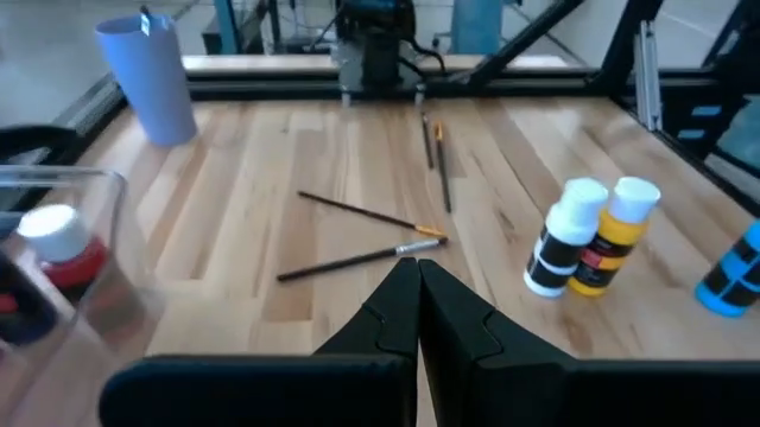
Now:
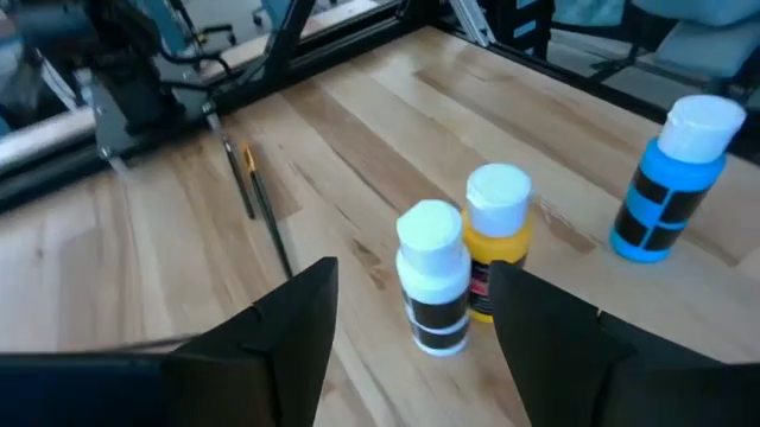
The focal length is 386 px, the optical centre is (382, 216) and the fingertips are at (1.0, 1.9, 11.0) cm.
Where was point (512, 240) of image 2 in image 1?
[630, 227]
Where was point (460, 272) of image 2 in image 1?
[592, 229]
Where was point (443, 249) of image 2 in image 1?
[592, 205]
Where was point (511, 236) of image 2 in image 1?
[631, 224]
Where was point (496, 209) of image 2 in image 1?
[633, 200]
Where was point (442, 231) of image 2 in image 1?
[593, 196]
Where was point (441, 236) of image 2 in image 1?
[592, 198]
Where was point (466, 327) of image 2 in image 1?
[568, 278]
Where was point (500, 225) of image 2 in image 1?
[628, 213]
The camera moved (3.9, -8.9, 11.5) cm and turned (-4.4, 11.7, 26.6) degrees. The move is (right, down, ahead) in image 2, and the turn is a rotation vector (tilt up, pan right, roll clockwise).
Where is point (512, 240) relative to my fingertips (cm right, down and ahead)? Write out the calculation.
Match in image 1: (630, 227)
Lens distortion: small
Corrected for the turn = (630, 227) rotated by (4.4, -11.7, -26.6) degrees = (509, 113)
Disparity in y = 113 - 240 = -127 px
Pixels from centre = 113 - 216 = -103 px
Depth = (focal length * move down - pixels from centre * move ahead) / disparity = (386 * (-8.9) - (-103) * 11.5) / (-127) = (-3435.4 - (-1184.5)) / (-127) = -2250.9 / (-127) = 17.7 cm
Right of the camera = (x - centre x) * depth / focal length = (512 - 382) * 17.7 / 386 = 6.0 cm
Down from the camera = (y - centre y) * depth / focal length = (240 - 216) * 17.7 / 386 = 1.1 cm
From the fingertips = (right, down, depth) - fingertips = (6.0, 1.1, 17.7) - (1.0, 1.9, 11.0) = (5.0, -0.8, 6.7) cm
Between the fingers? no
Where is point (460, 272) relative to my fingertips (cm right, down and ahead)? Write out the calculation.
Match in image 1: (592, 229)
Lens distortion: small
Corrected for the turn = (592, 229) rotated by (4.4, -11.7, -26.6) degrees = (481, 129)
Disparity in y = 129 - 272 = -143 px
Pixels from centre = 129 - 216 = -87 px
Depth = (focal length * move down - pixels from centre * move ahead) / disparity = (386 * (-8.9) - (-87) * 11.5) / (-143) = (-3435.4 - (-1000.5)) / (-143) = -2434.9 / (-143) = 17.0 cm
Right of the camera = (x - centre x) * depth / focal length = (460 - 382) * 17.0 / 386 = 3.4 cm
Down from the camera = (y - centre y) * depth / focal length = (272 - 216) * 17.0 / 386 = 2.5 cm
From the fingertips = (right, down, depth) - fingertips = (3.4, 2.5, 17.0) - (1.0, 1.9, 11.0) = (2.4, 0.6, 6.0) cm
Between the fingers? no
